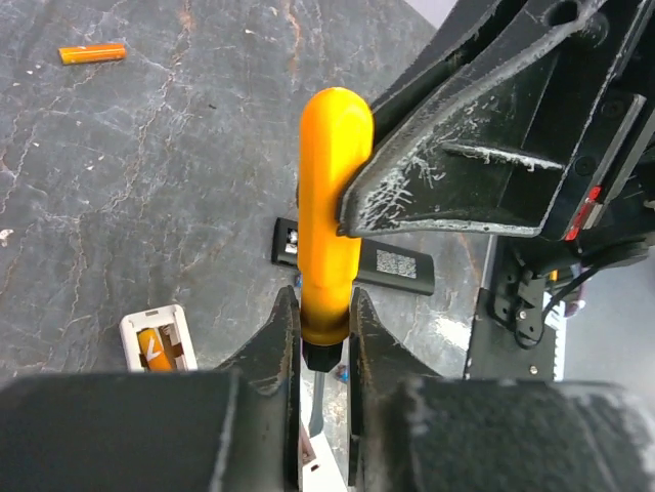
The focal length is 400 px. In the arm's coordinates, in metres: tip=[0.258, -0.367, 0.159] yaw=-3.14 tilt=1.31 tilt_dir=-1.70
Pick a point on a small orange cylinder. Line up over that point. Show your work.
Small orange cylinder: at (74, 55)
Spot straight below the gripper: (231, 356)
Error right in the picture ≈ -0.135 m
Error up in the picture ≈ 0.194 m
Picture right, in the arm's axes = (cos(yaw), sin(yaw)) = (cos(-3.14), sin(-3.14)) = (-1.000, -0.002)
Picture up, in the arm's axes = (-sin(yaw), cos(yaw)) = (0.002, -1.000)
Move = error right × picture right + error up × picture up = -0.135 × (-1.000, -0.002) + 0.194 × (0.002, -1.000) = (0.135, -0.194) m
New position = tip + move = (0.258, -0.367) + (0.135, -0.194) = (0.393, -0.561) m
Distance to move = √(0.135² + (-0.194)²) = 0.236 m
Already lined up (within 0.02 m)? 0.236 ≥ 0.02, so no
